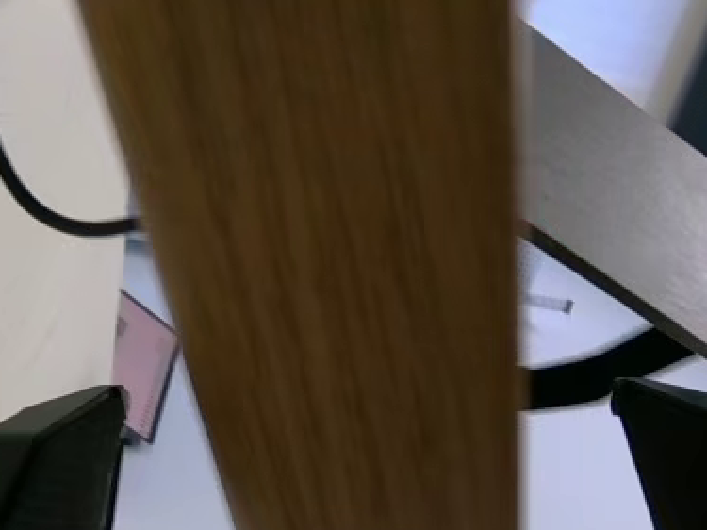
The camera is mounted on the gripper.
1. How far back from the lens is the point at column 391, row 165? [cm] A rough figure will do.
The depth is 8 centimeters.
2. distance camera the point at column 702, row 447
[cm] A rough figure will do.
About 9 centimeters from the camera.
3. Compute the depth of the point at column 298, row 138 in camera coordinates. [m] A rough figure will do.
I'd estimate 0.08 meters.
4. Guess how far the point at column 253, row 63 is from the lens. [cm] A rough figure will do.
Maybe 8 centimeters.
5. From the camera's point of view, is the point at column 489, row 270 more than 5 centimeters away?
Yep.
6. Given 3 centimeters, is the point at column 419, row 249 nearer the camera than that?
Nope.
